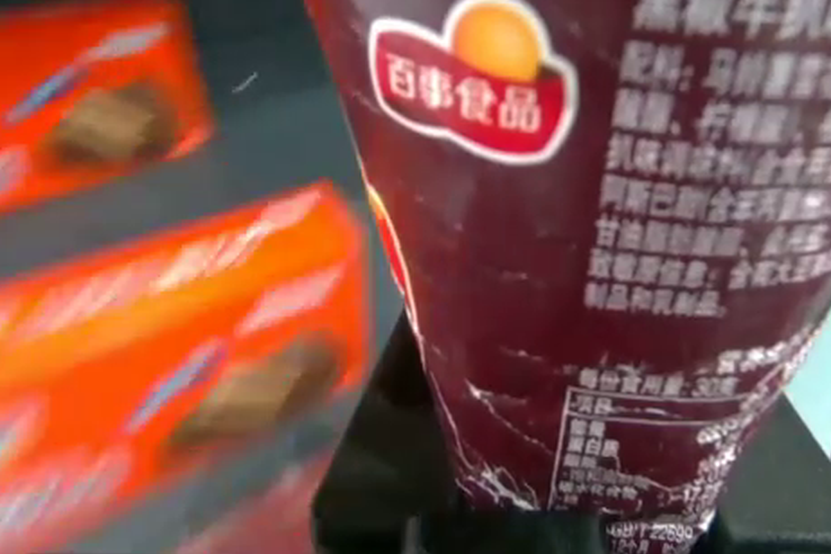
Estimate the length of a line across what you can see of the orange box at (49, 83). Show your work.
Physical span ≈ 10.7 cm
Edge pixels: (32, 9), (74, 190)
Span in the image = sqrt((74 - 32)^2 + (190 - 9)^2) = 186 px
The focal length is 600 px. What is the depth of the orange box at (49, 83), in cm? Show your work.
Depth = focal length * physical span / span in the image = 600 * 10.7 / 186 = 34.5 cm
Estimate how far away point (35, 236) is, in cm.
32.9
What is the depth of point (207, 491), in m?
0.247
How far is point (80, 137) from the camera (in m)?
0.352
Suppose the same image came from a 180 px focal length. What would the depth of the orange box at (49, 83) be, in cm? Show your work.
Depth = focal length * physical span / span in the image = 180 * 10.7 / 186 = 10.4 cm
